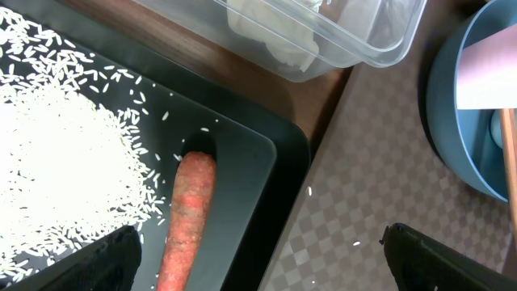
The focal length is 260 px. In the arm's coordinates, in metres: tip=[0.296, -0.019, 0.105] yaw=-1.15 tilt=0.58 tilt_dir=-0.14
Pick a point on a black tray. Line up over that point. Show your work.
Black tray: pixel (235, 137)
Where the gripper would land: (215, 197)
Offset right in the image ~ 0.018 m
Offset up in the image ~ 0.043 m
Image right, in the arm's axes = (cos(yaw), sin(yaw)) = (cos(-1.15), sin(-1.15)) = (0.408, -0.913)
Image up, in the arm's axes = (-sin(yaw), cos(yaw)) = (0.913, 0.408)
Move = offset right * image right + offset up * image up = 0.018 * (0.408, -0.913) + 0.043 * (0.913, 0.408) = (0.047, 0.001) m
New position = tip + move = (0.296, -0.019) + (0.047, 0.001) = (0.343, -0.018) m
Distance to move = sqrt(0.047**2 + 0.001**2) = 0.047 m
Already lined up (within 0.02 m)? 0.047 >= 0.02, so no
